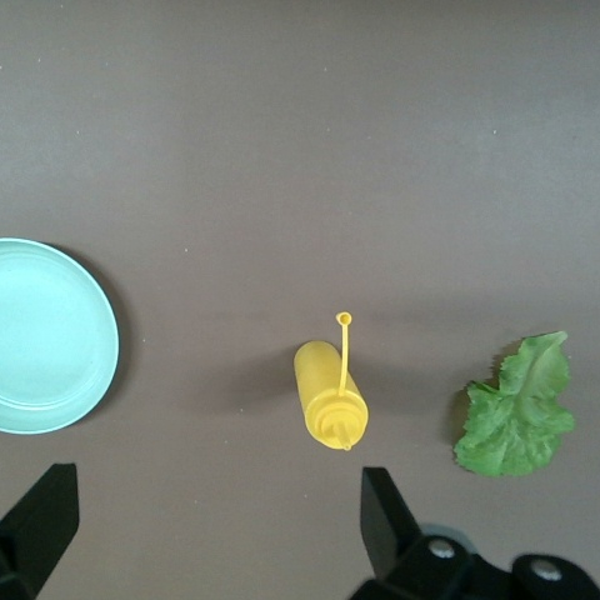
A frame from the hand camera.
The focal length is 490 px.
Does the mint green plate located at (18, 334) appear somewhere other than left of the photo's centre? no
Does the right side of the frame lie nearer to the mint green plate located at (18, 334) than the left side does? no
